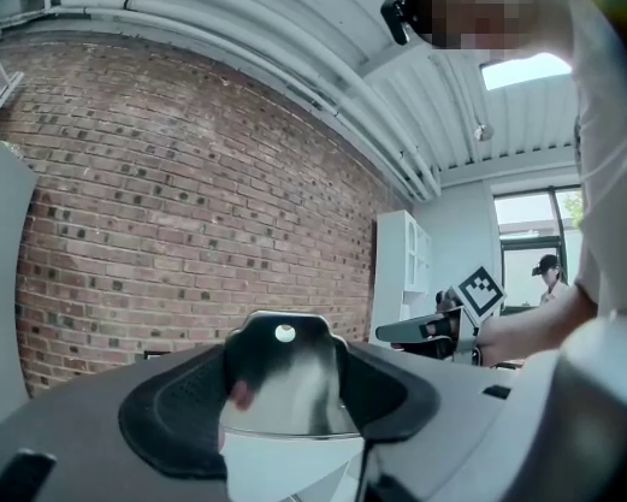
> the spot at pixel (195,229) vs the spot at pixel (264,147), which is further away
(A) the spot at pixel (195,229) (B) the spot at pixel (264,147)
B
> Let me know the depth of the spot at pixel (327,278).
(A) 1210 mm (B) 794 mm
A
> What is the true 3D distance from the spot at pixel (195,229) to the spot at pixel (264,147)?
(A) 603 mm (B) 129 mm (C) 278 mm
A
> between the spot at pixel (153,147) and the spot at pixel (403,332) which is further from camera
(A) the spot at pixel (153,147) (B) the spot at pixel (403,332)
A
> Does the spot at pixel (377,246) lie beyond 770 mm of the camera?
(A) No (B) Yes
B
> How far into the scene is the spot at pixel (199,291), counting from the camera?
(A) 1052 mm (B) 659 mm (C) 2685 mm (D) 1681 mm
B
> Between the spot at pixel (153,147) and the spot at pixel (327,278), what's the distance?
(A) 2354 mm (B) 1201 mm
B
